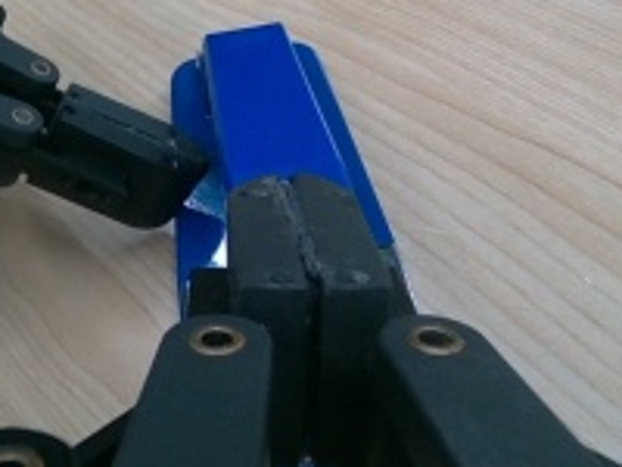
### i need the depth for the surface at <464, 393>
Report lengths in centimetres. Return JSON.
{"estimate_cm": 6.6}

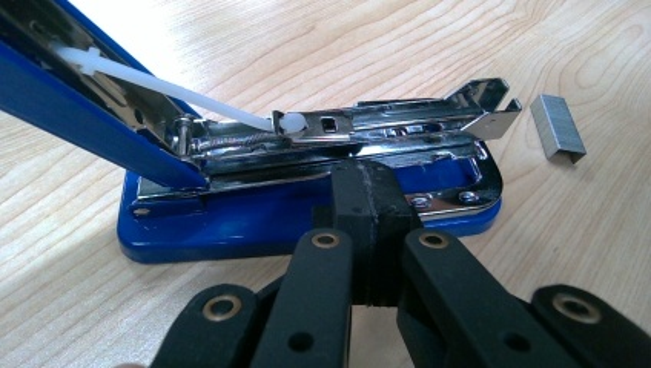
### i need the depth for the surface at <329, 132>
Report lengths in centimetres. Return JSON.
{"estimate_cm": 9.7}

